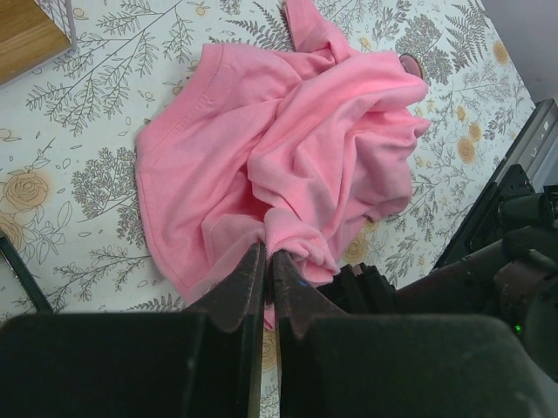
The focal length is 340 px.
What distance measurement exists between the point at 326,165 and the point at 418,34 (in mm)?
320

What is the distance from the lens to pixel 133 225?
0.921 feet

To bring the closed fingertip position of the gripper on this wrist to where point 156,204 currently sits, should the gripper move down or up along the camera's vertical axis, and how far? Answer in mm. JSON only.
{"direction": "up", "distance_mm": 25}

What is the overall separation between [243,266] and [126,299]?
0.198m

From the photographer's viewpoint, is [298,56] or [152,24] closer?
[152,24]

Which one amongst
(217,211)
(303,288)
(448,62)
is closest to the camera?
(303,288)

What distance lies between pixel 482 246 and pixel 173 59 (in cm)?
47.0

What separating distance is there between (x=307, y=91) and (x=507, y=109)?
1.464 ft

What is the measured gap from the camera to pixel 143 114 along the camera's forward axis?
293 millimetres

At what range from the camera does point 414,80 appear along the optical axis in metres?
0.358

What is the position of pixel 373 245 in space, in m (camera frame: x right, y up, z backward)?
(0.118, -0.038, -0.397)

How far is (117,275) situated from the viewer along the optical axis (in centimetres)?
27.1

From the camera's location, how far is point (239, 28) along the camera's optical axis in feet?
1.130

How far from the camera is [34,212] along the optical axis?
251mm

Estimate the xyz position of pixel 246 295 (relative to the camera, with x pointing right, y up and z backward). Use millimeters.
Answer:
(-7, -22, -90)

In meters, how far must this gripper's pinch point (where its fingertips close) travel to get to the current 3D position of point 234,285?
0.053

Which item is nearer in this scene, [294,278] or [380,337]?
[380,337]

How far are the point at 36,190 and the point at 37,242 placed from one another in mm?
39

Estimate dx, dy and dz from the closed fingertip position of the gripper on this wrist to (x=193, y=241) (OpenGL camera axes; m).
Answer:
(-0.065, -0.007, -0.143)

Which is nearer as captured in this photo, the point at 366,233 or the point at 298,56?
the point at 298,56

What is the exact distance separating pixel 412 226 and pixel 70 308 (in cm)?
37.7

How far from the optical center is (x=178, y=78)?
1.015ft

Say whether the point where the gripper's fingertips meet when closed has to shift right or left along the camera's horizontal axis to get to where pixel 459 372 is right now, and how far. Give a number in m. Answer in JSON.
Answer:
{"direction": "right", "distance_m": 0.018}

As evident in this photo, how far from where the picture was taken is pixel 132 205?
282mm

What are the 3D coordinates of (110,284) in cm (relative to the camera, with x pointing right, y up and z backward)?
(-12.8, -5.7, -26.8)

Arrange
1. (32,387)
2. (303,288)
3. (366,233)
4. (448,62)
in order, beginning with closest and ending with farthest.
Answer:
(32,387) < (303,288) < (366,233) < (448,62)

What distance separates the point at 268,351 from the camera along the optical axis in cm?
32.2
